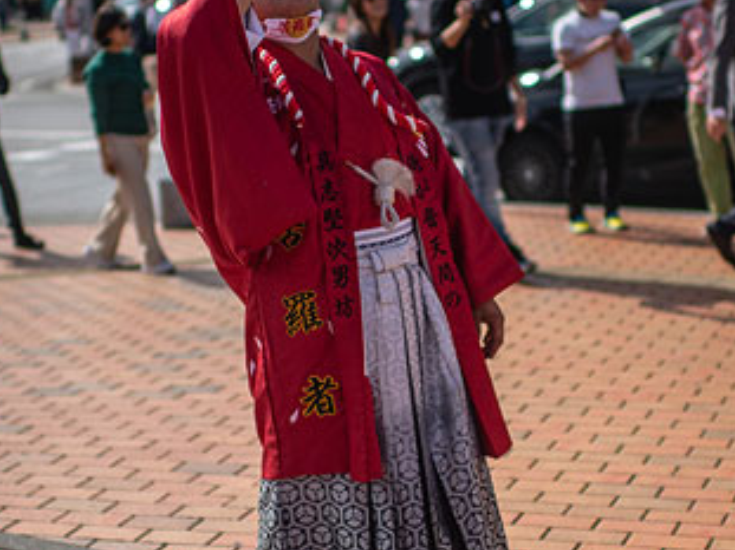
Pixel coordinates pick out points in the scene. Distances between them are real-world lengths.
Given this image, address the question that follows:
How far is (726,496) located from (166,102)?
2873 mm

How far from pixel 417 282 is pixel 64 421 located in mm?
3711

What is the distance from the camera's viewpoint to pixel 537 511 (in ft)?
17.8

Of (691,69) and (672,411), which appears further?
(691,69)

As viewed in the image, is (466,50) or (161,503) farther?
(466,50)

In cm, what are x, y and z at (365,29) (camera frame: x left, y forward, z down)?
(2, 998, -161)

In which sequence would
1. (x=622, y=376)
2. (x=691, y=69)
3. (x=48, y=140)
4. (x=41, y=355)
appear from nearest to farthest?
1. (x=622, y=376)
2. (x=41, y=355)
3. (x=691, y=69)
4. (x=48, y=140)

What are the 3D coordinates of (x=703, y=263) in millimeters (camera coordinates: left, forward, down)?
(-2115, 9594, -75)

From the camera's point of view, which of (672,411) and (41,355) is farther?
(41,355)

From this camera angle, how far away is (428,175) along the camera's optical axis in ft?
12.5

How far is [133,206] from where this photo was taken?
1056cm

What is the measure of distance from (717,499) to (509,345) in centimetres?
251

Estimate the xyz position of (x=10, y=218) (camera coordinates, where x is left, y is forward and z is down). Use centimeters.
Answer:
(274, 1168, -44)

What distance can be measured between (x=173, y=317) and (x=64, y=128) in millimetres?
12556

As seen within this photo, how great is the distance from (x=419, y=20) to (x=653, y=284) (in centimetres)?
1861

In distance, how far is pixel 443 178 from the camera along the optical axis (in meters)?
3.90

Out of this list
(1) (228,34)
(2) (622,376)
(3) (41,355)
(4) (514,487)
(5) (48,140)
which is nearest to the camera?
(1) (228,34)

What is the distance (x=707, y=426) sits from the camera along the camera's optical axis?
20.8 ft

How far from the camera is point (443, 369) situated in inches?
148

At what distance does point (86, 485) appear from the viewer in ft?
19.9

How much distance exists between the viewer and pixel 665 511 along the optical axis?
17.6ft

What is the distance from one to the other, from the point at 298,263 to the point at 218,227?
0.22m

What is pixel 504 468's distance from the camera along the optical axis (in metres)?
5.93
